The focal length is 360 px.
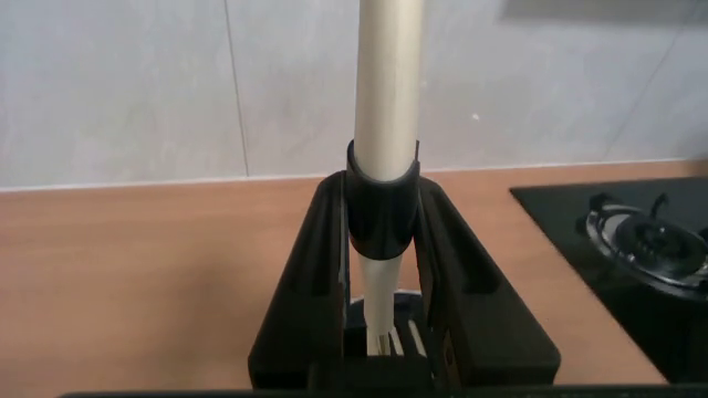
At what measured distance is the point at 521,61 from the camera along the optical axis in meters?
0.638

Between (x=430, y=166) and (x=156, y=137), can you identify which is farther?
(x=430, y=166)

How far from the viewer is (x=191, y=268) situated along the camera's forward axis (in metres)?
0.483

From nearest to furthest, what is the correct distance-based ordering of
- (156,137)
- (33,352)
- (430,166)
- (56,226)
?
1. (33,352)
2. (56,226)
3. (156,137)
4. (430,166)

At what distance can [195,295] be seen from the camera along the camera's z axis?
0.452 metres

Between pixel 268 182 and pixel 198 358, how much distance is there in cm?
33.2

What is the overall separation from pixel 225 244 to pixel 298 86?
0.281 meters

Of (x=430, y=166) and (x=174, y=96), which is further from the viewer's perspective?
(x=430, y=166)

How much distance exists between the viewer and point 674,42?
2.161ft

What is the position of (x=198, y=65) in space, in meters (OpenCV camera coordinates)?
(-0.237, -0.208, 0.541)

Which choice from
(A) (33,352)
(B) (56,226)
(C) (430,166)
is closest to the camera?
(A) (33,352)

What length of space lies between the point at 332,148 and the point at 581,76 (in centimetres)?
50.7

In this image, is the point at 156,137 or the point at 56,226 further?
the point at 156,137

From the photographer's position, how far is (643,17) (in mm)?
626

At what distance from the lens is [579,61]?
2.172 feet

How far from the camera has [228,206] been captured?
589 millimetres

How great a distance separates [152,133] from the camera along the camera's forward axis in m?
0.599

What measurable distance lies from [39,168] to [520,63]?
34.10 inches

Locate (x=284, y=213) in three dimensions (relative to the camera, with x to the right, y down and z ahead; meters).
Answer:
(-0.113, 0.020, 0.591)

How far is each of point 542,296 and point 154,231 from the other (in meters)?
0.581

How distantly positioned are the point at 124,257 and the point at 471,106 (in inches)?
24.95

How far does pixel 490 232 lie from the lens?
612 mm

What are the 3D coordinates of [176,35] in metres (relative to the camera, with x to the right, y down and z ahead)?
(-0.255, -0.239, 0.507)
